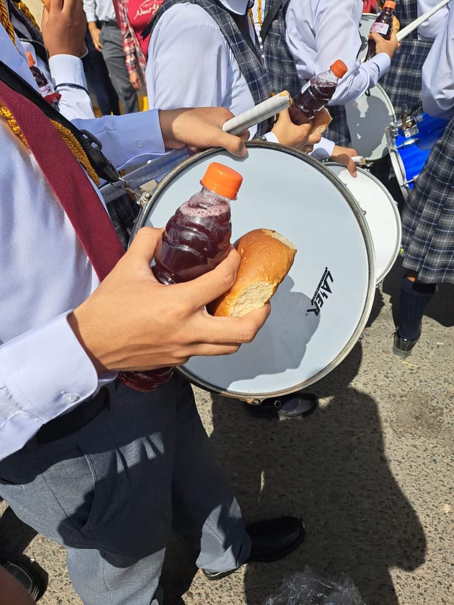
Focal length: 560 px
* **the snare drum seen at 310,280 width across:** 328 mm.
